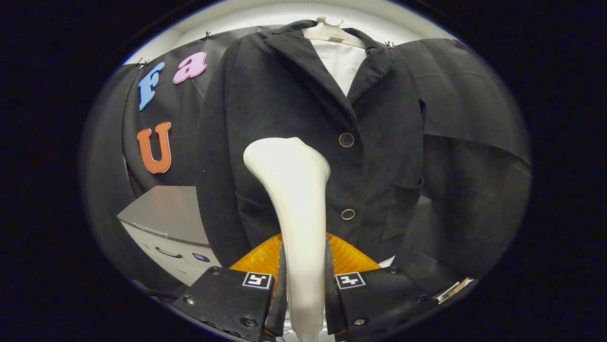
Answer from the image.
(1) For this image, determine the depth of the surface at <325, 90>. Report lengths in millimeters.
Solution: Roughly 169 millimeters.
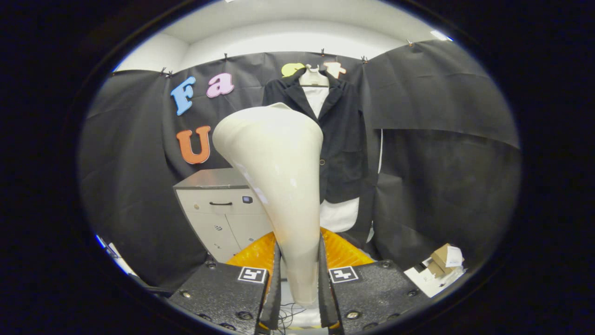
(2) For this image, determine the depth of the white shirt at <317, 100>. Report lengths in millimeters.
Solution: Roughly 547 millimeters.
